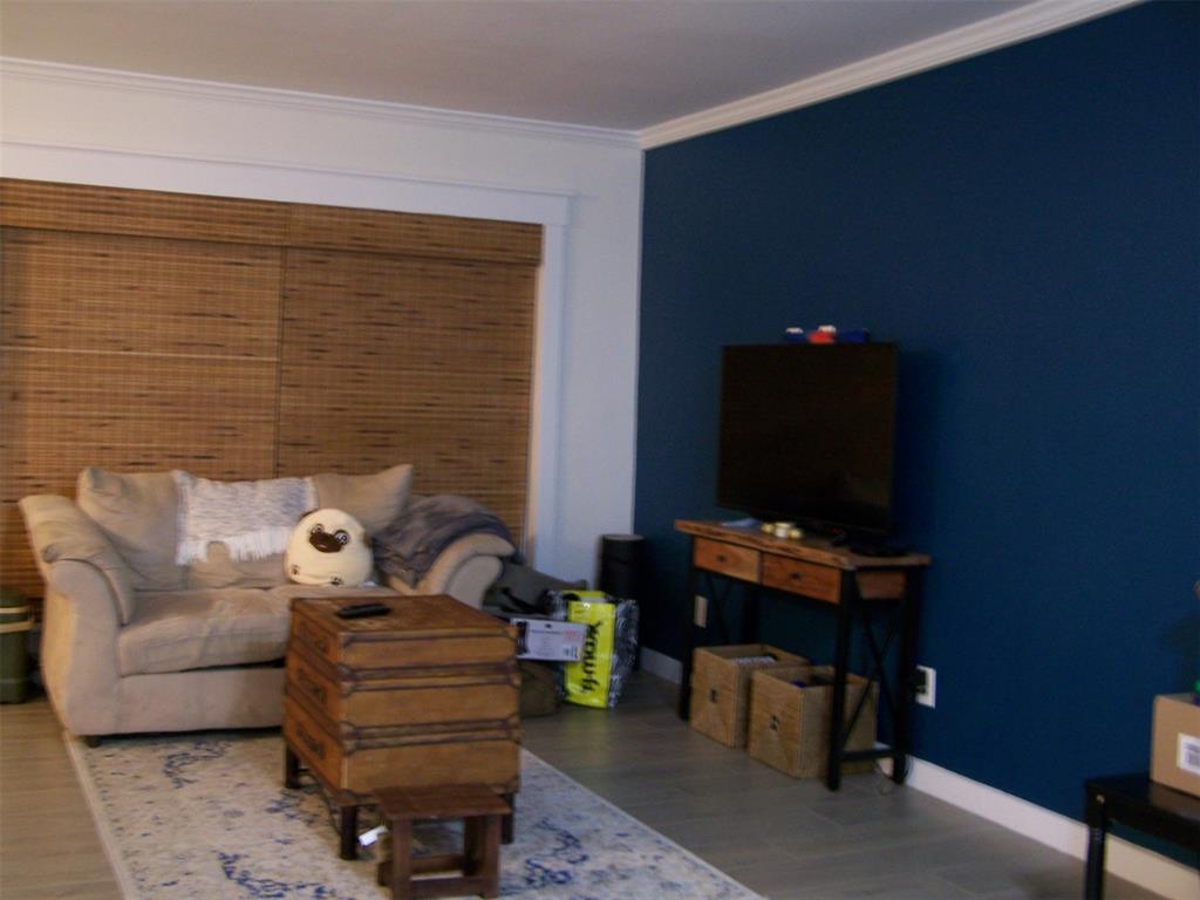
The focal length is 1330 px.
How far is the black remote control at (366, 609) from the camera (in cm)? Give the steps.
Opposite edges: (335, 613), (390, 608)
Real size across the view ≈ 16.1 cm
Size in the image = sqrt((390 - 335)^2 + (613 - 608)^2) = 55 px
Distance from the camera = focal length * real size / size in the image = 1330 * 16.1 / 55 = 389.3 cm
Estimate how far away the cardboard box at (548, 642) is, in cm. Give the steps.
Opposite edges: (509, 623), (588, 630)
Real size across the view ≈ 32.1 cm
Size in the image = sqrt((588 - 509)^2 + (630 - 623)^2) = 79 px
Distance from the camera = focal length * real size / size in the image = 1330 * 32.1 / 79 = 540.4 cm
